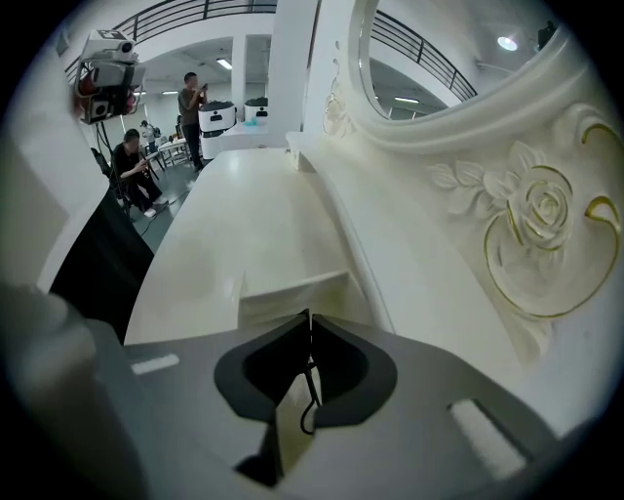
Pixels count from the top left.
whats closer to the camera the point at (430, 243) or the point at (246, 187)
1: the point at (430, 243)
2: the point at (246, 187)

1

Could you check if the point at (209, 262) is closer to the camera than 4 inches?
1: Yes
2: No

2

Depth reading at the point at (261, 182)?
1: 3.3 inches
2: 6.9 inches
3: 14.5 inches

3

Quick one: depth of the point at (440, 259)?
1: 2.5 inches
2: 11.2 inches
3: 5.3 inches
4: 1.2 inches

3

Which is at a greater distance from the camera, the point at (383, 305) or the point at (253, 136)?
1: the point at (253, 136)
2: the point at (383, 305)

1

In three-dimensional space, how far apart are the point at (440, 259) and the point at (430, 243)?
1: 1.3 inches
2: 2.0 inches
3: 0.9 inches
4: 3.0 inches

3

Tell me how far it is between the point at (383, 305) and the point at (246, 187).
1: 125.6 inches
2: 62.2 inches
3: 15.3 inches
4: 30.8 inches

3

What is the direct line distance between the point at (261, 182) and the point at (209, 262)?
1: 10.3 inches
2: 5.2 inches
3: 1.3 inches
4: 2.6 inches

1

